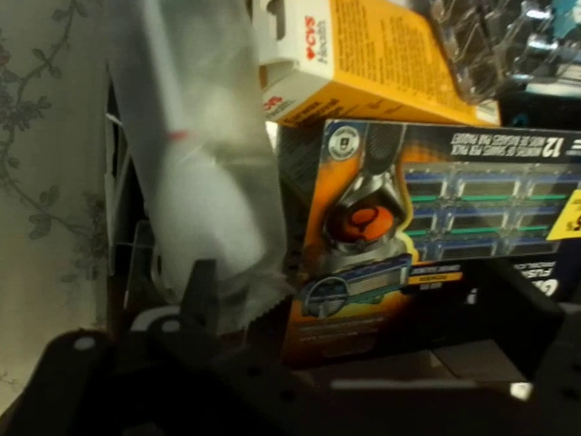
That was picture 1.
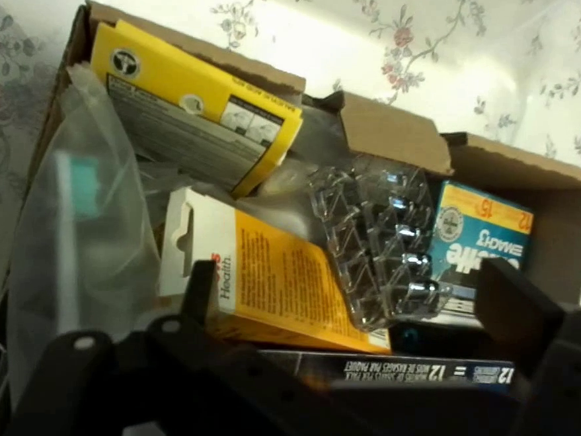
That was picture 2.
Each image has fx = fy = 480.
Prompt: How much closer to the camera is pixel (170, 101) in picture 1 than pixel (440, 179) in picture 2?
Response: 5.0 inches

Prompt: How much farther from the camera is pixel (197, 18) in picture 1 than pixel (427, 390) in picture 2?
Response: 2.3 inches

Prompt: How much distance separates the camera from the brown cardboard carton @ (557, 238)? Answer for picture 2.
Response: 12.0 inches

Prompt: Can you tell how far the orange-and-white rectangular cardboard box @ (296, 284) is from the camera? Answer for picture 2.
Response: 8.9 inches

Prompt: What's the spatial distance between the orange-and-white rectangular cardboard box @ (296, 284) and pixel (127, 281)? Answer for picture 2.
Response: 3.4 inches

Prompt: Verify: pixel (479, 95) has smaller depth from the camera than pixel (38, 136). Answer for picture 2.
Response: No

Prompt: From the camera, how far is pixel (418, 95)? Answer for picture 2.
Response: 13.7 inches

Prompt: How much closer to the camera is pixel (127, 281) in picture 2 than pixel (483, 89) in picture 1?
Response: 2.4 inches

